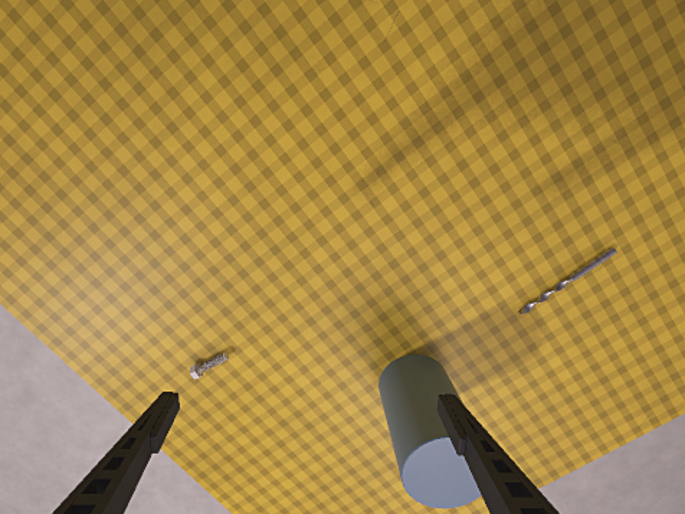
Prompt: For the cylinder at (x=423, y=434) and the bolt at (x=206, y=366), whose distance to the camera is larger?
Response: The bolt.

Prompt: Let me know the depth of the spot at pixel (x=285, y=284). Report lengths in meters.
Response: 0.250 meters.

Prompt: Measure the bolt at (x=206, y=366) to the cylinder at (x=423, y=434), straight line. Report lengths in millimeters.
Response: 150 millimeters.

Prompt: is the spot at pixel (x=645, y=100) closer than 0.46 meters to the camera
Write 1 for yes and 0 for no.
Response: 1

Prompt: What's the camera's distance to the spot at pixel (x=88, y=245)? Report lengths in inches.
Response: 9.0 inches.

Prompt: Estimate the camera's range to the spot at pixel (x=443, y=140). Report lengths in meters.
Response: 0.226 meters.

